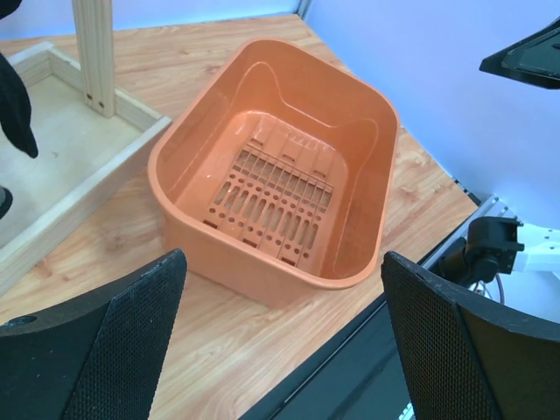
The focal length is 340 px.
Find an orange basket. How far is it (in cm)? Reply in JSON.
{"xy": [269, 175], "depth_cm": 58.9}
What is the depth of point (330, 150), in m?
0.666
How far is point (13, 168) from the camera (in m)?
0.460
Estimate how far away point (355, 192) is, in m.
0.573
